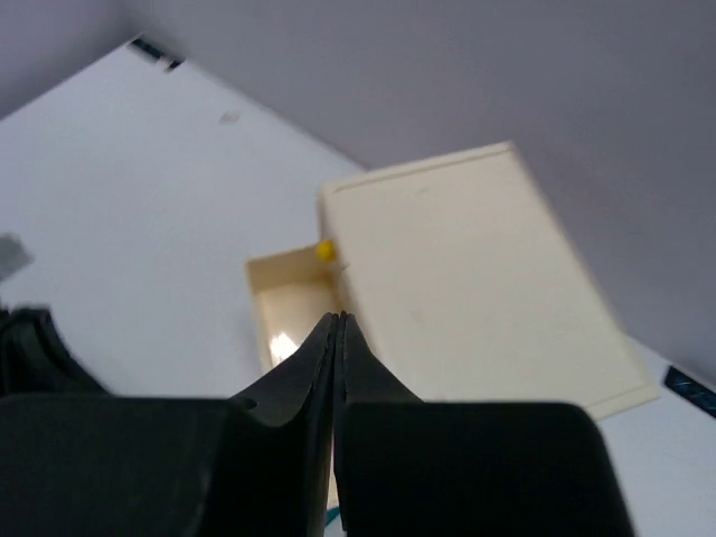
Q: Could you estimate how far pixel column 165, row 214 is from the camera? Tell me briefly.
A: Around 611 mm.
Q: Could you estimate how far pixel column 426, row 133 is from the camera? Tell me briefly.
A: Around 537 mm.
Q: Could you estimate how far pixel column 618, row 112 is from the camera? Tell me briefly.
A: Around 378 mm.
Q: Could you estimate how far pixel column 693, row 90 is from the camera? Tell me briefly.
A: Around 333 mm.
